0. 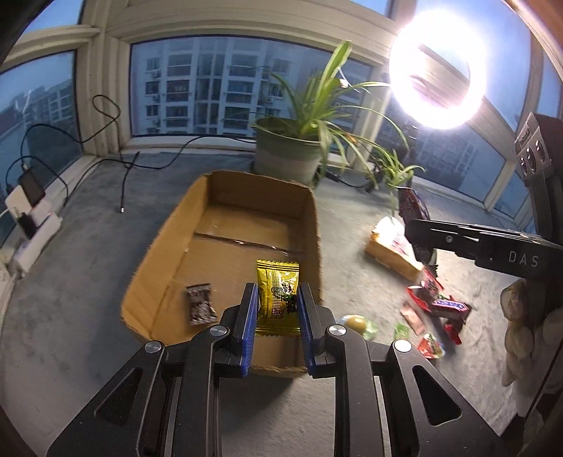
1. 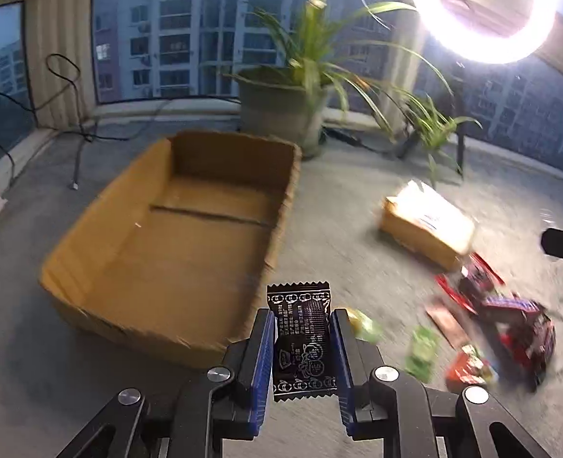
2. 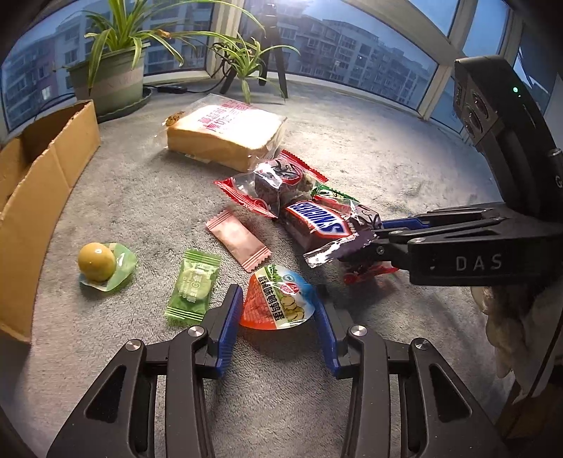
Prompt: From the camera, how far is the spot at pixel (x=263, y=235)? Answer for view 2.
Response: 160 mm

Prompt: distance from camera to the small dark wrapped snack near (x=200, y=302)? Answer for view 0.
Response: 210 mm

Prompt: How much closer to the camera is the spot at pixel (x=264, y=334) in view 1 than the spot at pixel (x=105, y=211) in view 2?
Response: 39 mm

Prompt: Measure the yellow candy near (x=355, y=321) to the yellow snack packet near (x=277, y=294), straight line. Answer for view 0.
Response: 153 mm

